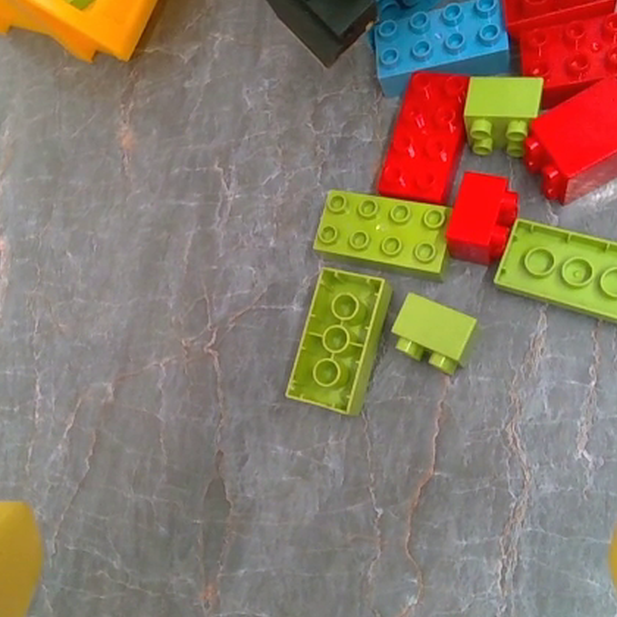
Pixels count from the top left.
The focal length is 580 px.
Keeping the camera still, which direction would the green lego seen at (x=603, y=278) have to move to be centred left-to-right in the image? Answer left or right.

Left.

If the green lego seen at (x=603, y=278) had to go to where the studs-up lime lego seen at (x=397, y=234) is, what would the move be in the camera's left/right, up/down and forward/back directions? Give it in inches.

3.3 inches to the left / 0.9 inches up / 1.0 inches forward.

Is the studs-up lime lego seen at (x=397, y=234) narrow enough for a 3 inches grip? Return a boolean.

True

